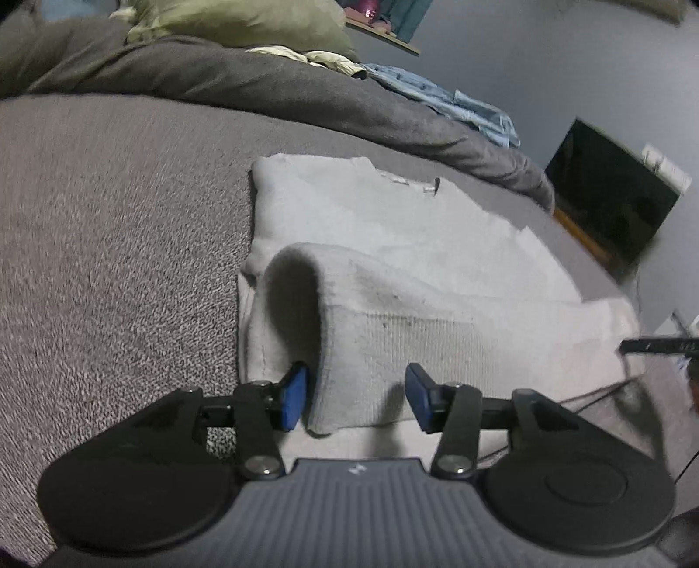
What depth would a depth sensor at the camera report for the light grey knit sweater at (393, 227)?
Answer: roughly 37.4 cm
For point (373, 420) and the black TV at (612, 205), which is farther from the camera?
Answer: the black TV at (612, 205)
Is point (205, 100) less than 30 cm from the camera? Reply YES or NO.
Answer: NO
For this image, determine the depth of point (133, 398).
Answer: roughly 14.3 cm
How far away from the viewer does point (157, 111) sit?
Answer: roughly 41.8 cm
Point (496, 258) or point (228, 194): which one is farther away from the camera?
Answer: point (496, 258)
